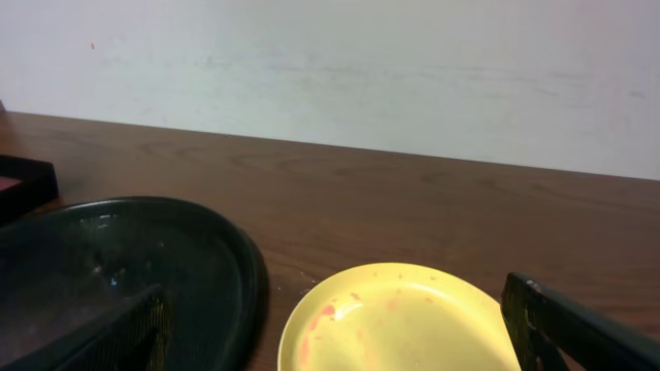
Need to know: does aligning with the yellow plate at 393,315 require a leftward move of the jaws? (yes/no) No.
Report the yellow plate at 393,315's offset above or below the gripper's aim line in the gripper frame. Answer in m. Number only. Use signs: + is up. -0.156
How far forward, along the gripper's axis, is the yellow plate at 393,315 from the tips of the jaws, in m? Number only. 0.147
